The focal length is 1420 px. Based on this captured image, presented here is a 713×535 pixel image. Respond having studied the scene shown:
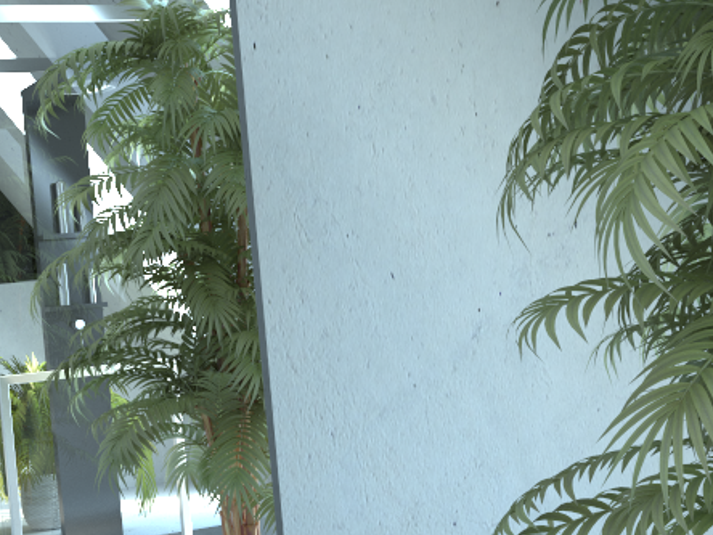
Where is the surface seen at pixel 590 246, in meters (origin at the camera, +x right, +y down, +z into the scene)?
(0.49, -0.04, 3.10)

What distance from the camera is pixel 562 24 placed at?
309 cm

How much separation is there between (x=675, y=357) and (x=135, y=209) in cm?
123

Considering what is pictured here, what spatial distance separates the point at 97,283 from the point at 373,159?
0.62m

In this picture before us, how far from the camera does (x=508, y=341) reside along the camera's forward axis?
2988 mm

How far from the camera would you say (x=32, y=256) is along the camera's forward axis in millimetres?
2530

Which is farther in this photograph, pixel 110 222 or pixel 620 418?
pixel 110 222

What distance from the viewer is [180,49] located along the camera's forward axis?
2.69 metres

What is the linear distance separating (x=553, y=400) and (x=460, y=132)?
23.4 inches

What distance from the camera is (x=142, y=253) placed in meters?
2.63

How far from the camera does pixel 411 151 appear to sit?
9.51 feet

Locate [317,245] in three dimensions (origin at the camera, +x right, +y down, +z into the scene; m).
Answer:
(-0.08, -0.04, 2.79)

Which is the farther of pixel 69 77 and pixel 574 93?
pixel 69 77

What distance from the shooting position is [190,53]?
8.84 ft

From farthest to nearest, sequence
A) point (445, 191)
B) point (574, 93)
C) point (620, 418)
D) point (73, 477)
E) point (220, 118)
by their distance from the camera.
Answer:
point (445, 191), point (220, 118), point (73, 477), point (574, 93), point (620, 418)

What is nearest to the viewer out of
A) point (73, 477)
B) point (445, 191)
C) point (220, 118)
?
point (73, 477)

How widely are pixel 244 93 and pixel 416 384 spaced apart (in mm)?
675

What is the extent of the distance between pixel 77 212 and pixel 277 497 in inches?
26.4

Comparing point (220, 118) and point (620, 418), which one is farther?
point (220, 118)

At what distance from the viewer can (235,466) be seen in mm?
2698

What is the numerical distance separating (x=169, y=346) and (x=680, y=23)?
3.49 feet

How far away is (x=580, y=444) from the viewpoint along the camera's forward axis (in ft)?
10.0

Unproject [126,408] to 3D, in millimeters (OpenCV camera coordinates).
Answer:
(-425, 261, 2598)
